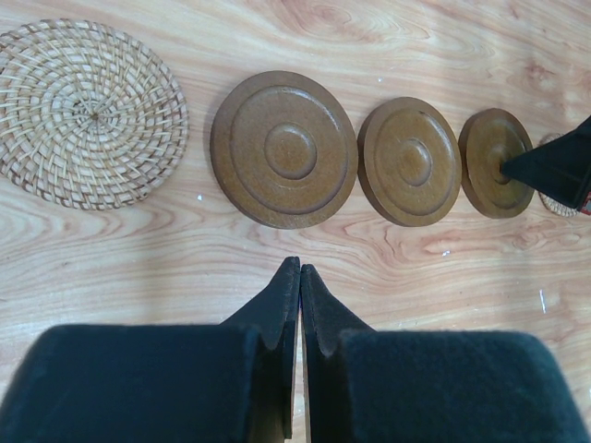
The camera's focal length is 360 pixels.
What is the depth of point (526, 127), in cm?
39.4
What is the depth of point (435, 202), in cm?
31.0
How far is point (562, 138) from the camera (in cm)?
30.1
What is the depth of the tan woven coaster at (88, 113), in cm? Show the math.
Real size ≈ 10.8 cm
Opposite edges: (94, 23), (94, 209)
Apparent size = 209 − 23 = 186 px
Depth = focal length × real size / apparent size = 360 × 10.8 / 186 = 20.9 cm
